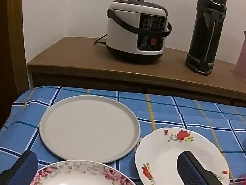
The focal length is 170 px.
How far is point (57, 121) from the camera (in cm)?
34.5
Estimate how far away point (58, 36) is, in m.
0.729
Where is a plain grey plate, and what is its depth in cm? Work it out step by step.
Pixel: (89, 127)
Edge pixels: (39, 123), (140, 133)
Apparent size = √((140 - 39)² + (133 - 123)²) = 101 px
Actual size ≈ 20.4 cm
Distance = focal length · actual size / apparent size = 170 · 20.4 / 101 = 34.3 cm
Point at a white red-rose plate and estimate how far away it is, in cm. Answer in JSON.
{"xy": [163, 162], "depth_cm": 27.5}
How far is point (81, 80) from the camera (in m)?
0.507
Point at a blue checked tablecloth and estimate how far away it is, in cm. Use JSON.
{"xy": [188, 112], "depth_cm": 41.2}
